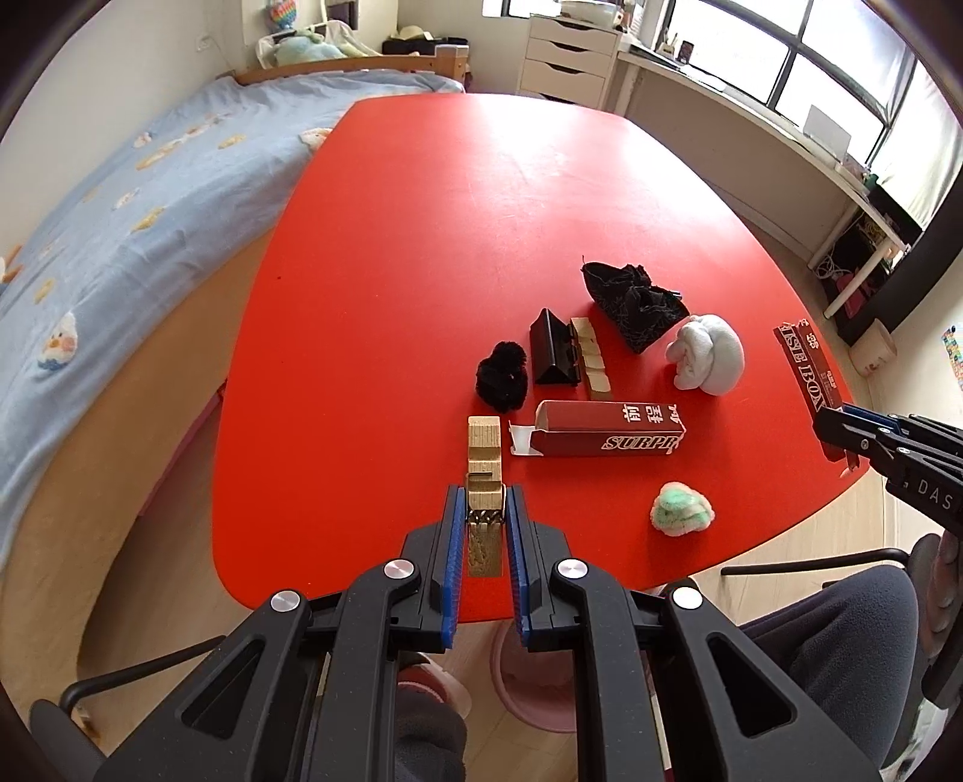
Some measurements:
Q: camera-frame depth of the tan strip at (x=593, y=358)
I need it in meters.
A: Its depth is about 0.204 meters.
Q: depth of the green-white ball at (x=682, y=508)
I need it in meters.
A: Its depth is about 0.150 meters.
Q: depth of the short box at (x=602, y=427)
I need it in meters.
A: Its depth is about 0.172 meters.
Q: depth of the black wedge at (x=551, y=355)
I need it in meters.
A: Its depth is about 0.186 meters.
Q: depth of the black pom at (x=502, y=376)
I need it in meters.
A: Its depth is about 0.173 meters.
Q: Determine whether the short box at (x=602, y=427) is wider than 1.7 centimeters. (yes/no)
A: Yes
